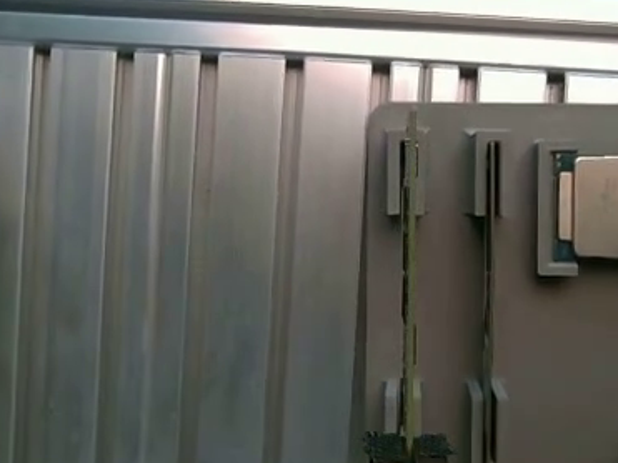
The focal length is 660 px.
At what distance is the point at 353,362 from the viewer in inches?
11.89

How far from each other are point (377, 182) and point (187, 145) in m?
0.090

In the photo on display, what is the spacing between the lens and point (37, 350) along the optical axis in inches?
12.71

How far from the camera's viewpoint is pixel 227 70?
0.999ft

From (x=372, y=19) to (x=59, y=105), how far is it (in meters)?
0.151

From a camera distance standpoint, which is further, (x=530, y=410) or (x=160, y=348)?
(x=160, y=348)

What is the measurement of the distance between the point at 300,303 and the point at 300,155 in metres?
0.068

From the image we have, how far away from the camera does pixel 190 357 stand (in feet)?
1.028

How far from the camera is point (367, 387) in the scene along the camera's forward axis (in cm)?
29.9

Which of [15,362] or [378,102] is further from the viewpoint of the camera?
[15,362]

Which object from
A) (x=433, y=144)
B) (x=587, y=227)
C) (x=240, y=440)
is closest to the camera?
(x=587, y=227)

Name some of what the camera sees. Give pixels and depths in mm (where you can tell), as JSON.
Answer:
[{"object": "ram", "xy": [412, 273]}, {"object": "holder", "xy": [597, 358], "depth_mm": 282}]

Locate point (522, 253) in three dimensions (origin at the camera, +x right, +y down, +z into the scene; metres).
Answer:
(0.094, 0.010, 0.283)

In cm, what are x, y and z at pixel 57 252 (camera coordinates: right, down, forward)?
(-11.6, 0.9, 31.9)

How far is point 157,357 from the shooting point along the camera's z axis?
31.6cm

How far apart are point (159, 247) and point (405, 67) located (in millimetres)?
141

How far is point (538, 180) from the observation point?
10.73 inches

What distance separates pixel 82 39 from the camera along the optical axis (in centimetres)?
31.2
